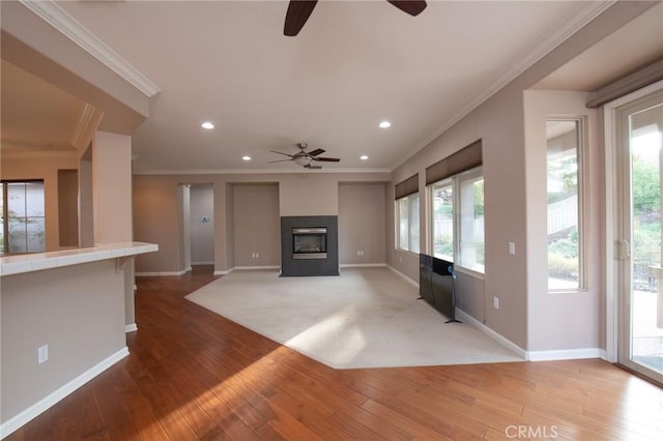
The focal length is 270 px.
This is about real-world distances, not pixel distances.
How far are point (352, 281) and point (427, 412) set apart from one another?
14.0 ft

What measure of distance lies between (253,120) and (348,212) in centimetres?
473

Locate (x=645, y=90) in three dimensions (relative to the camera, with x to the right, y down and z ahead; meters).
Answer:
(2.45, -1.01, 2.12)

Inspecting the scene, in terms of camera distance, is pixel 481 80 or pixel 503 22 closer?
pixel 503 22

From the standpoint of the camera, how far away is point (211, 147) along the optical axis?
496 cm

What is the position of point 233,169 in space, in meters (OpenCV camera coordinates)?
(-2.48, -1.30, 6.91)

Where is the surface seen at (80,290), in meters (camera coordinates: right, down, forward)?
(-2.11, 0.59, 2.29)

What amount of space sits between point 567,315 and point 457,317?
1301 mm

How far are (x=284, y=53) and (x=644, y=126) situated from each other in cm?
299

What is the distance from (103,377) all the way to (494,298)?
3817mm

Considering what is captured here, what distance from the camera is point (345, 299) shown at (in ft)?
15.1

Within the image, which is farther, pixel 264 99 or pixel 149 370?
pixel 264 99

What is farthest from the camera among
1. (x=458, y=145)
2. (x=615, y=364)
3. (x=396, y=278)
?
(x=396, y=278)

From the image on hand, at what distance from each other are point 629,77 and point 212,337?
4.61 metres

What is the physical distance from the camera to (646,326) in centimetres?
222

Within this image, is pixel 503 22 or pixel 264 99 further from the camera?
pixel 264 99

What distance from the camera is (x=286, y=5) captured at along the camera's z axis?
1749mm

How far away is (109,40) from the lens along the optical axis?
205 cm

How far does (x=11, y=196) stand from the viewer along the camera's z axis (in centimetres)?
504

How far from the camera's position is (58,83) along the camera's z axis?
2127mm

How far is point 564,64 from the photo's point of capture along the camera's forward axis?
2090 millimetres

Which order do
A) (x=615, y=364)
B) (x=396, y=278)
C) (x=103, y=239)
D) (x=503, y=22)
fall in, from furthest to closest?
(x=396, y=278) → (x=103, y=239) → (x=615, y=364) → (x=503, y=22)

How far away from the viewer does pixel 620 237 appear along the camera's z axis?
2395 millimetres
